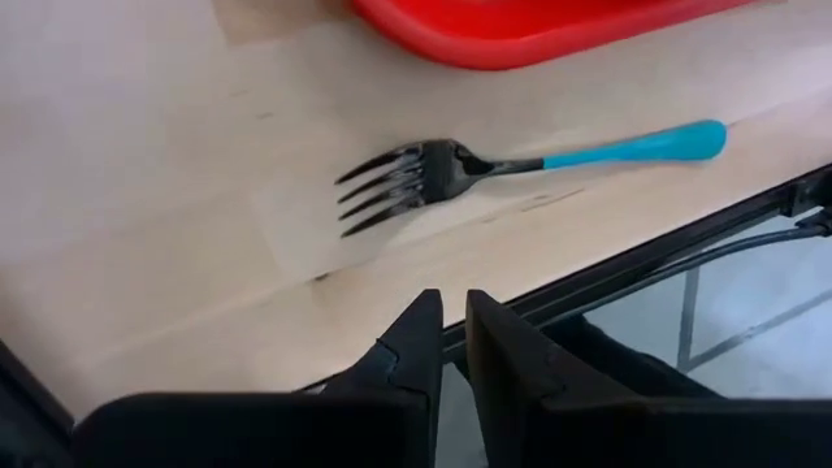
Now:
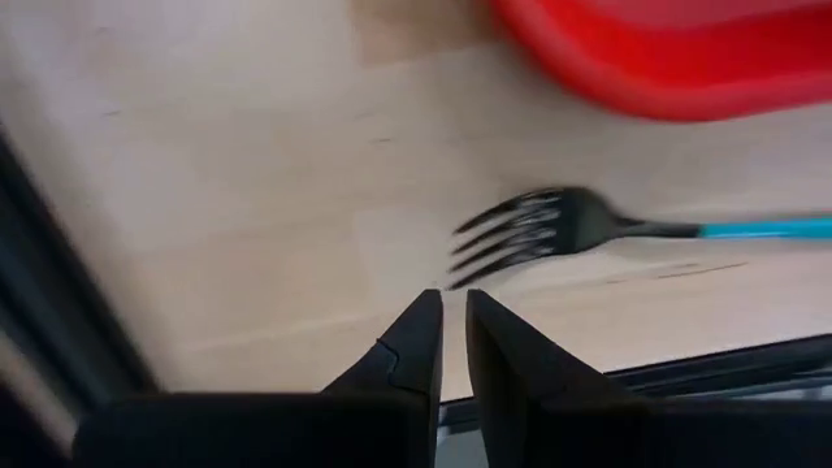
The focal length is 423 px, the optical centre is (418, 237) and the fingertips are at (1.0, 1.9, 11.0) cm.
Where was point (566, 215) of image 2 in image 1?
[434, 166]
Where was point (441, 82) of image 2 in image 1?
[304, 57]
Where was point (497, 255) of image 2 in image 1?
[383, 207]
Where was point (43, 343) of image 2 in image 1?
out of view
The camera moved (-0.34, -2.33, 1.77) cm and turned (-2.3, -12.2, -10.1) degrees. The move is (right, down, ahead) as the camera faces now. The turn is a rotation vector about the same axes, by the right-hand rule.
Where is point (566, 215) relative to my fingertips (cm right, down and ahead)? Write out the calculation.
In image 1: (434, 166)
Lens distortion: small
Corrected for the turn = (434, 166) rotated by (2.3, 12.2, 10.1) degrees = (541, 158)
Parallax in y = 158 - 215 = -57 px
Pixels from centre = 158 - 237 = -79 px
Depth = (focal length · move down - pixels from centre · move ahead) / parallax = (423 · (-2.33) - (-79) · 1.77) / (-57) = (-985.59 - (-139.83)) / (-57) = -845.76 / (-57) = 14.8 cm
Right of the camera = (x - centre x) · depth / focal length = (566 - 418) · 14.8 / 423 = 5.2 cm
Down from the camera = (y - centre y) · depth / focal length = (215 - 237) · 14.8 / 423 = -0.8 cm
From the fingertips = (right, down, depth) - fingertips = (5.2, -0.8, 14.8) - (1.0, 1.9, 11.0) = (4.2, -2.7, 3.8) cm
Between the fingers? no
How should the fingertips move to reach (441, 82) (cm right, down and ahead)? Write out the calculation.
In image 1: (304, 57)
Lens distortion: small
Corrected for the turn = (304, 57) rotated by (2.3, 12.2, 10.1) degrees = (429, 32)
Parallax in y = 32 - 82 = -50 px
Pixels from centre = 32 - 237 = -205 px
Depth = (focal length · move down - pixels from centre · move ahead) / parallax = (423 · (-2.33) - (-205) · 1.77) / (-50) = (-985.59 - (-362.85)) / (-50) = -622.74 / (-50) = 12.5 cm
Right of the camera = (x - centre x) · depth / focal length = (441 - 418) · 12.5 / 423 = 0.7 cm
Down from the camera = (y - centre y) · depth / focal length = (82 - 237) · 12.5 / 423 = -4.6 cm
From the fingertips = (right, down, depth) - fingertips = (0.7, -4.6, 12.5) - (1.0, 1.9, 11.0) = (-0.3, -6.5, 1.5) cm
Between the fingers? no
